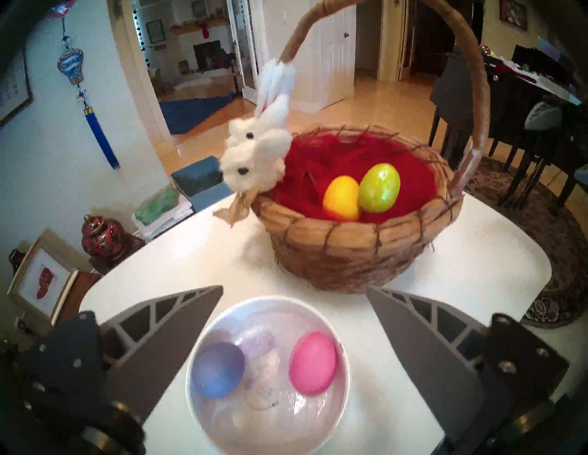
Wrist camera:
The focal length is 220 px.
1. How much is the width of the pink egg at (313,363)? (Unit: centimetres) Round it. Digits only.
4
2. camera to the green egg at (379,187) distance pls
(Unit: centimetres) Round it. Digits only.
19
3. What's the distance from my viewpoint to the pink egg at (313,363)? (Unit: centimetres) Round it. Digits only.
17
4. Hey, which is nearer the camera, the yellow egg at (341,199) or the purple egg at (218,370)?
purple egg
